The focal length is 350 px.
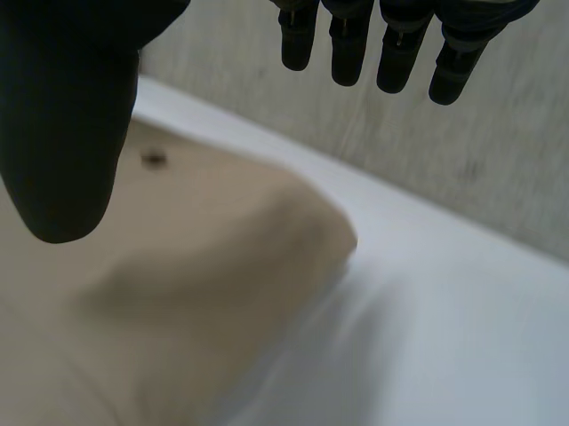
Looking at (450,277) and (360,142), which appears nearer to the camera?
(450,277)

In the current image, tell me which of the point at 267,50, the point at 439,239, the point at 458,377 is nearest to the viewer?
the point at 458,377

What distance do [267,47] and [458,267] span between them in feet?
1.710

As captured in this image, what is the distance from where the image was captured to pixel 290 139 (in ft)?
2.233

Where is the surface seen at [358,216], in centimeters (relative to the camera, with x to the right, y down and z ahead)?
(9.2, 0.7, 41.6)

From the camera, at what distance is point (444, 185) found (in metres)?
0.550

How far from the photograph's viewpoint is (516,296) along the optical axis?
34.6 cm

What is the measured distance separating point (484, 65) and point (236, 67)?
0.448 metres

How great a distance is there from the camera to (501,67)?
47.6 cm

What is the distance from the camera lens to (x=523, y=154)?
484mm

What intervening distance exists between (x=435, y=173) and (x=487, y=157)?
0.076 metres

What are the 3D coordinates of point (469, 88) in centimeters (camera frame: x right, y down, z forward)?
(27.2, -17.6, 50.1)

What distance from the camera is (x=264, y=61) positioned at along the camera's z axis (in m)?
0.676

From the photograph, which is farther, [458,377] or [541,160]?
[541,160]

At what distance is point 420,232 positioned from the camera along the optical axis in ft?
1.399

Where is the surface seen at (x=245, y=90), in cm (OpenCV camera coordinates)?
(-7.3, -24.4, 71.4)

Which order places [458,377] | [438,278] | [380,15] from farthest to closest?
[380,15] > [438,278] > [458,377]

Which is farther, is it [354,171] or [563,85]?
[354,171]

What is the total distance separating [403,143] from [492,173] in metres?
0.138

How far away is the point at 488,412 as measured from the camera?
20.2cm

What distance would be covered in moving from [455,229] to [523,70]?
230 millimetres

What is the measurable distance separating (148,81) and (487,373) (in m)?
0.841

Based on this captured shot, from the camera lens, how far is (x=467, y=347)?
0.817ft
